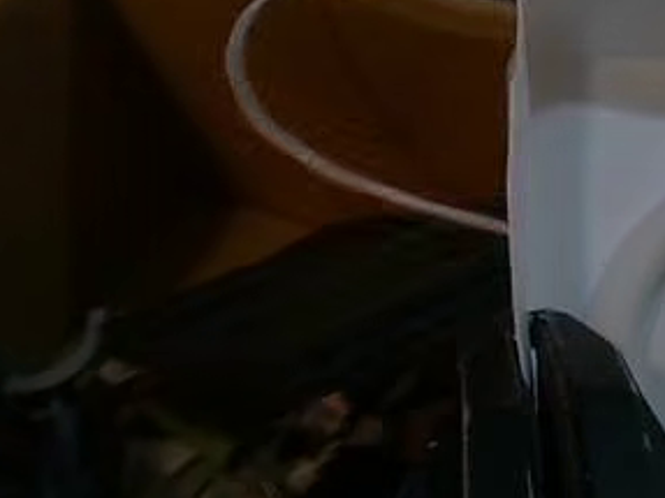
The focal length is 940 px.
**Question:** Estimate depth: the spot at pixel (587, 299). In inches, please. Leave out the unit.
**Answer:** 4.7

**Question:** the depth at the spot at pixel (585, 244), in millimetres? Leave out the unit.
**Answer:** 125

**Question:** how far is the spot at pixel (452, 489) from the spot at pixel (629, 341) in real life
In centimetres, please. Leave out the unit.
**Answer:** 4.6

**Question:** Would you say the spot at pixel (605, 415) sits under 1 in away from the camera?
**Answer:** no

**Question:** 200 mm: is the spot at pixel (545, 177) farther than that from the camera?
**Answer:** no

